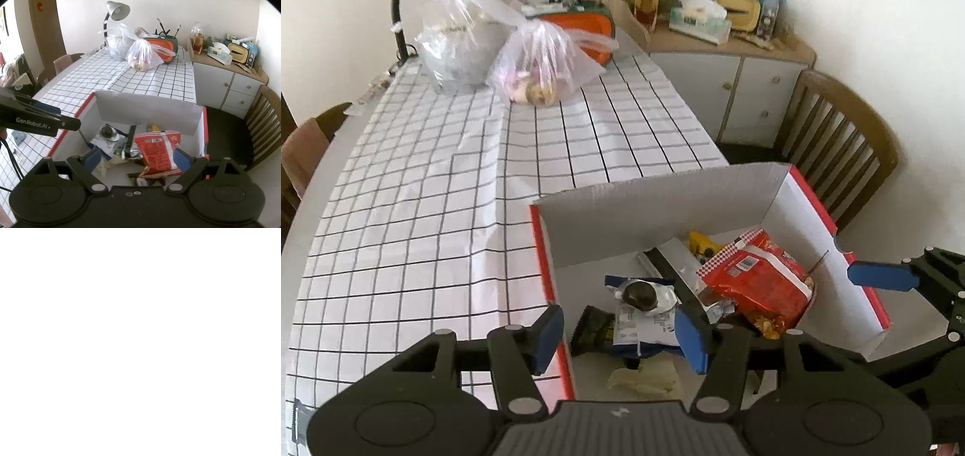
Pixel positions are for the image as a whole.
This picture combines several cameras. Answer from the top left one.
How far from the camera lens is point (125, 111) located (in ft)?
1.110

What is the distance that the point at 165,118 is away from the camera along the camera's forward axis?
0.315 meters

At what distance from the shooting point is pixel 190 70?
0.591 m

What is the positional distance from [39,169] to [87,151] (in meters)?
0.270

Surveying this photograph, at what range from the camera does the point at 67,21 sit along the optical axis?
2.882ft

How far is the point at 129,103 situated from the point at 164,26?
2.811ft

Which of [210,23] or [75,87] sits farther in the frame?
[210,23]

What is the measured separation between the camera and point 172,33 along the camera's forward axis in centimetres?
82.2

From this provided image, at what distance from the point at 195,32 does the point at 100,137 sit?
83.6 centimetres

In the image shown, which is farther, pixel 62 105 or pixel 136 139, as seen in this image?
pixel 62 105

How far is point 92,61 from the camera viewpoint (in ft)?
2.438

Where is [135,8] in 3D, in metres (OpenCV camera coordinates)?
(-0.022, -0.860, 0.744)

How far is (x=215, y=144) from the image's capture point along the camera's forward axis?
649 mm

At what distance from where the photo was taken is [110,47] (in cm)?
67.8

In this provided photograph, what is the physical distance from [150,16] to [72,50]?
881 millimetres

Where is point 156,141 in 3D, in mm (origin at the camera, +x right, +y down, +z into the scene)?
(34, 43, 252)

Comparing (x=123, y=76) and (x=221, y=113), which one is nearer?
(x=123, y=76)
